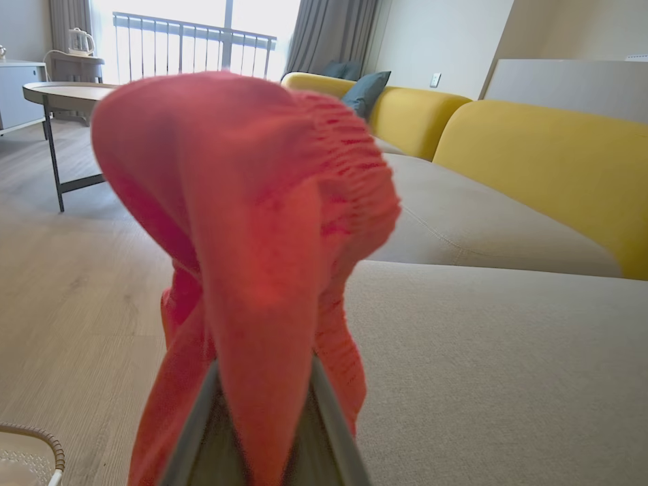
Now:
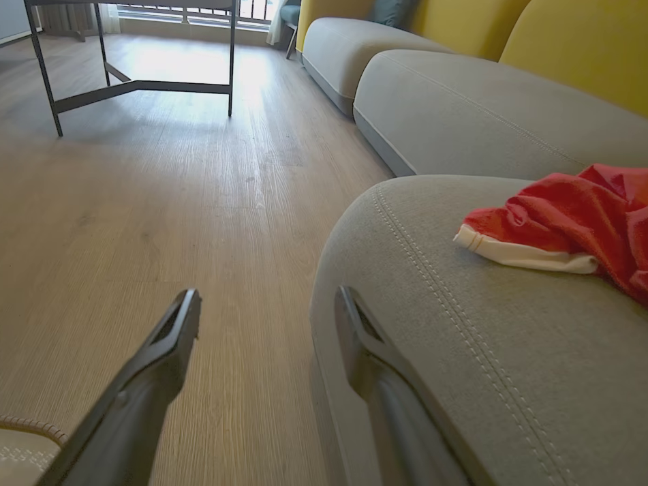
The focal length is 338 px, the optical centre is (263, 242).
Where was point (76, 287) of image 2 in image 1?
[65, 339]
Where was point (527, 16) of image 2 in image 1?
[451, 127]
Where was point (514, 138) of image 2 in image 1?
[413, 228]
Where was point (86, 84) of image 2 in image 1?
[88, 166]
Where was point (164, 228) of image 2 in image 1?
[143, 292]
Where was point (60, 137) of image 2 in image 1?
[61, 212]
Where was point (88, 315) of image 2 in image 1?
[73, 362]
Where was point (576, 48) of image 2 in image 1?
[485, 153]
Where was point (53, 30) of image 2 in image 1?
[62, 115]
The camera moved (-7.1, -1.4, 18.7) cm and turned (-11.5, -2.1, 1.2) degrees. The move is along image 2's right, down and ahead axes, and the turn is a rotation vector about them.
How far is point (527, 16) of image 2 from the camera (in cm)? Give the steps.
Same point in image 1: (451, 127)
Lens distortion: too large to triangulate
Depth by eye ≈ 126.5 cm
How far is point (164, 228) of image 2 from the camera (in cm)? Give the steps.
Same point in image 1: (143, 292)
Lens distortion: small
Without the rotation = (143, 292) rotated by (11.5, 2.1, -1.2) degrees = (158, 226)
Disparity in x = 158 − 164 = -6 px, too small to triangulate
Depth by eye ≈ 83.7 cm
